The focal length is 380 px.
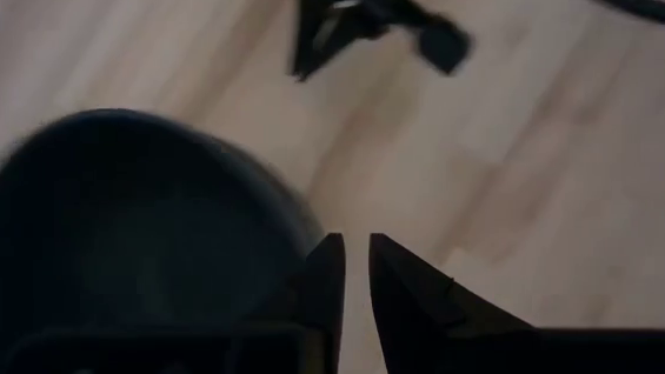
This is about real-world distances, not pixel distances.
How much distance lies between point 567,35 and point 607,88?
60 millimetres

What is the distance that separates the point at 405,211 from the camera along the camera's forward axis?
34.4cm

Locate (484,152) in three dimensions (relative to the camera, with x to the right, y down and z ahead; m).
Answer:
(0.137, -0.031, 0.345)

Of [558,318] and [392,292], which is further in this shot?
[558,318]

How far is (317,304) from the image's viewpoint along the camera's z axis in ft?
0.215

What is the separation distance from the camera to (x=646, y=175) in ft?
1.116

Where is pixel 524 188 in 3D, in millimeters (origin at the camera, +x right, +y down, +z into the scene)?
(172, 2, 342)

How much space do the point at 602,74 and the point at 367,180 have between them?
0.233m

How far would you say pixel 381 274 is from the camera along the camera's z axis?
0.088 m

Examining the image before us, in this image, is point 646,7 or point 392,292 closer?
point 392,292

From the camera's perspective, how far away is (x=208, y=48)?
355 millimetres

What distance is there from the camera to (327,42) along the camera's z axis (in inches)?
10.54

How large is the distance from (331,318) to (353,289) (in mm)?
288

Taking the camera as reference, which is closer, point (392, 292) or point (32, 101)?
point (392, 292)

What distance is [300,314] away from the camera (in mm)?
62

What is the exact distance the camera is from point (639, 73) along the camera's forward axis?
1.132ft

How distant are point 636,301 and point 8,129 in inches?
23.51

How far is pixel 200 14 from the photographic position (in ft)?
1.173

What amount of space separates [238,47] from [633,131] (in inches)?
14.47

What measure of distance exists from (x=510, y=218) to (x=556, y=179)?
54 mm

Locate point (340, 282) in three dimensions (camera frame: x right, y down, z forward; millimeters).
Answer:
(2, 21, 84)
